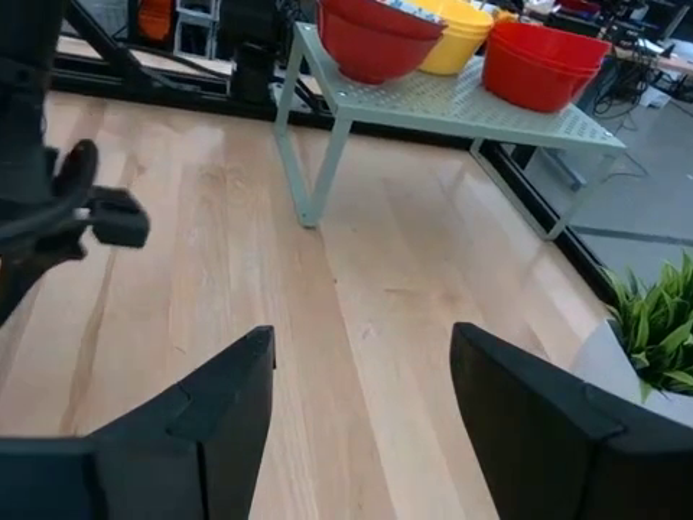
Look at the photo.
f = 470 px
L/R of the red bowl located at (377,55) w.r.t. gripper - Right
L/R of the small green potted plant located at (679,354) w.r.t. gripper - Right
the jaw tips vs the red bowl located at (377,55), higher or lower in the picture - Lower
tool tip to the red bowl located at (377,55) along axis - 341 mm
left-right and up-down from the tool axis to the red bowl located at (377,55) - Right by 44 mm; up by 82 mm
